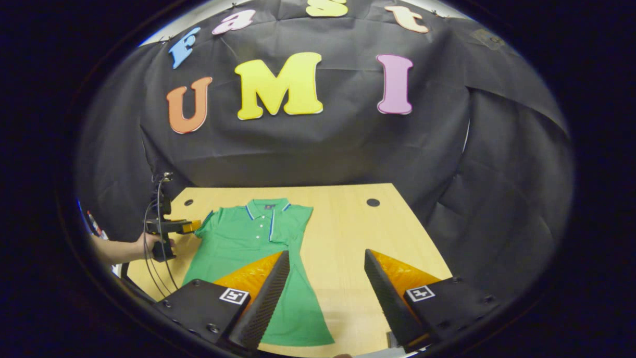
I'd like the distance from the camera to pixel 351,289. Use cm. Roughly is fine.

30 centimeters

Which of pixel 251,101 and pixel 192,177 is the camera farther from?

pixel 192,177

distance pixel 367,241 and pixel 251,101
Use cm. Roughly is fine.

70 centimeters

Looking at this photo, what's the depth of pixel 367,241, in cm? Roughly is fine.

45 centimeters

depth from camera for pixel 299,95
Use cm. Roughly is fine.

55 centimeters

